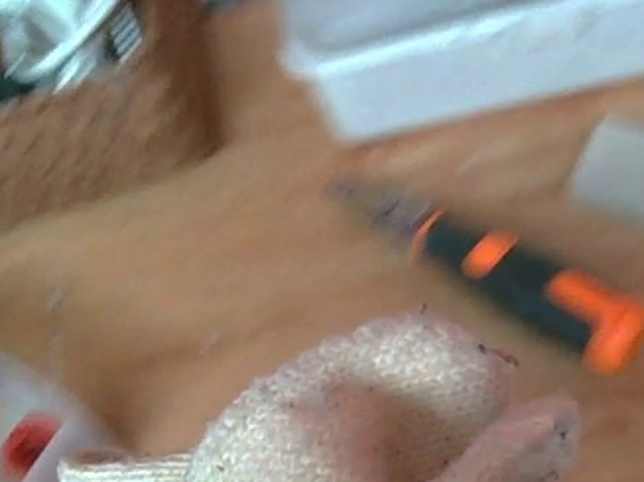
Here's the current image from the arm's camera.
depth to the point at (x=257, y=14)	55 centimeters
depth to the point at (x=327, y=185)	45 centimeters
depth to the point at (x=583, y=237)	39 centimeters
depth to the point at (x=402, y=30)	39 centimeters
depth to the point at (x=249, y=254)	44 centimeters
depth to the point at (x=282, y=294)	42 centimeters
